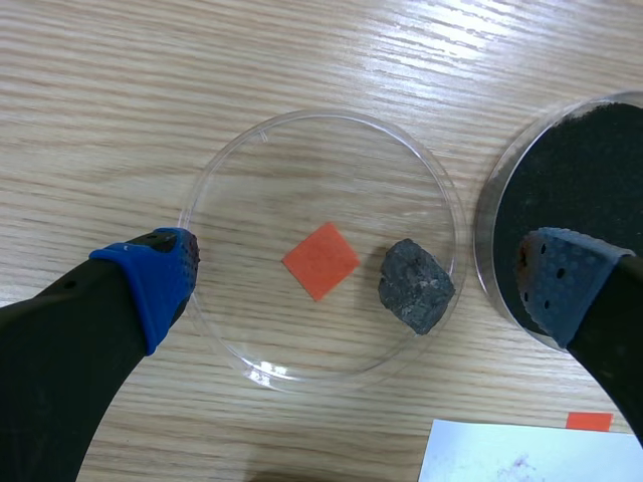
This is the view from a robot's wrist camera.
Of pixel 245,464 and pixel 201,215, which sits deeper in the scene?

Pixel 245,464

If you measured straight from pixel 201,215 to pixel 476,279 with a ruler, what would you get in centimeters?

10.0 cm

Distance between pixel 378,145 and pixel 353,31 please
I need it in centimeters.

3.6 cm

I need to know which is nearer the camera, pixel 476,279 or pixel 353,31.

Pixel 353,31

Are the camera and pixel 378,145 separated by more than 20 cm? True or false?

False

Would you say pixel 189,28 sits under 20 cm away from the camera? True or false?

True

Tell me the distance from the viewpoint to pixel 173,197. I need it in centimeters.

12.6 cm

